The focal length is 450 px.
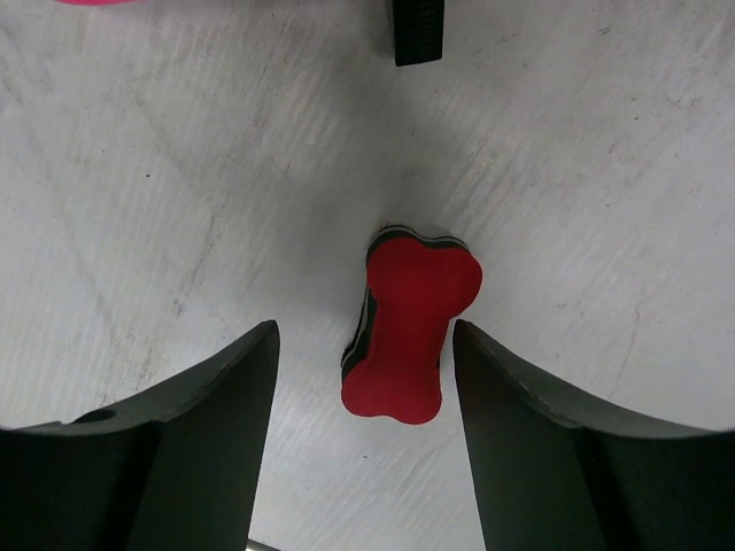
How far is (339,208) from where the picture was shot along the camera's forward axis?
0.522 feet

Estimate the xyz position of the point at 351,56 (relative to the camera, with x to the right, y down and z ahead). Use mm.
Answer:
(-5, -71, 141)

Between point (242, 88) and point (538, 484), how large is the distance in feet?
0.453

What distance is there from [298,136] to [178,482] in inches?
4.44

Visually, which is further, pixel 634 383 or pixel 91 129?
pixel 634 383

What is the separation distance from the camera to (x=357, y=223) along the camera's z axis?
6.35 inches

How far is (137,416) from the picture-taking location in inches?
2.84

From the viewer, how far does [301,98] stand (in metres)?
0.146

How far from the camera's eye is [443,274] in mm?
148

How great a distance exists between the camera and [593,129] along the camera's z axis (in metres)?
0.150

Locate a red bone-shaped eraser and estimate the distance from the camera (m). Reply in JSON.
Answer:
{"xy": [410, 333], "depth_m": 0.156}

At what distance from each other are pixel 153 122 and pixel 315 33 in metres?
0.061

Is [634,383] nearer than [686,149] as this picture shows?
No

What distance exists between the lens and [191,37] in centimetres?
13.9

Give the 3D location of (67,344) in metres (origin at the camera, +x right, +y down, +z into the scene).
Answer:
(-0.122, 0.026, 0.179)

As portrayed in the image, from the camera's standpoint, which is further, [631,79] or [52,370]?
[52,370]

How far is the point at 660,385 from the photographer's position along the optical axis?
188mm

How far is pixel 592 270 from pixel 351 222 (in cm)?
9.2
